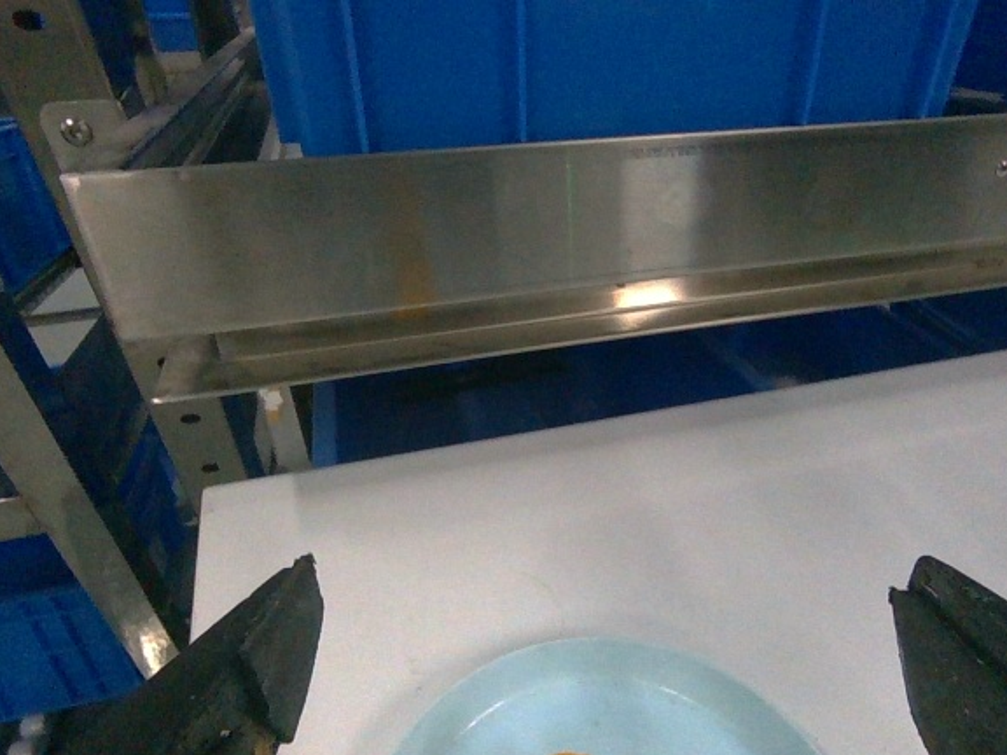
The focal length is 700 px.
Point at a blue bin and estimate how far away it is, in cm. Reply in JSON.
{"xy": [364, 74], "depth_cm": 27.9}
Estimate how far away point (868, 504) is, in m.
0.396
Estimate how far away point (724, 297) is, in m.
0.388
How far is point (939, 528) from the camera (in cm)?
38.5
